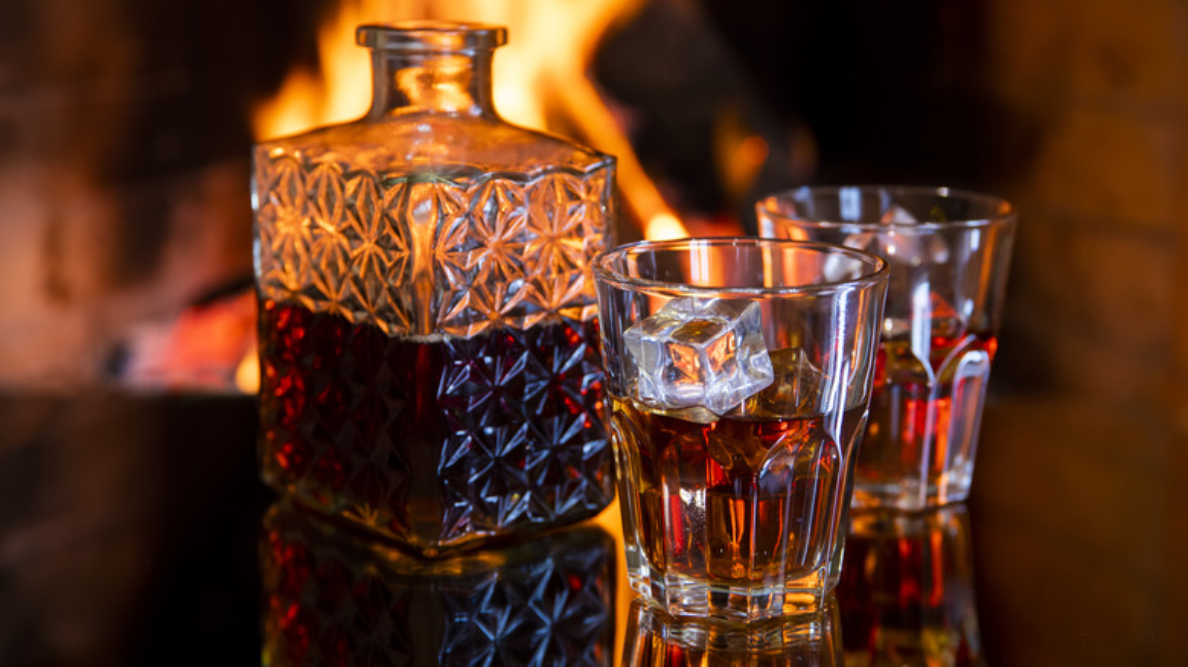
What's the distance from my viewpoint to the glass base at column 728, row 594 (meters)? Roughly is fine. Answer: 0.62
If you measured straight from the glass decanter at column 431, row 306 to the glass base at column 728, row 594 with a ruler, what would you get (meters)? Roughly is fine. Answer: 0.13
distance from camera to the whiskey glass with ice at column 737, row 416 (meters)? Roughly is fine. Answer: 0.61
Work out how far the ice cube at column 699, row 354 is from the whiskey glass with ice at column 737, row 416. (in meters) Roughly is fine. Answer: 0.02
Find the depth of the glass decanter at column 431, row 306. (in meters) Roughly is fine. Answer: 0.66
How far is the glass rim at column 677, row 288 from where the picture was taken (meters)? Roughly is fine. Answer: 0.60
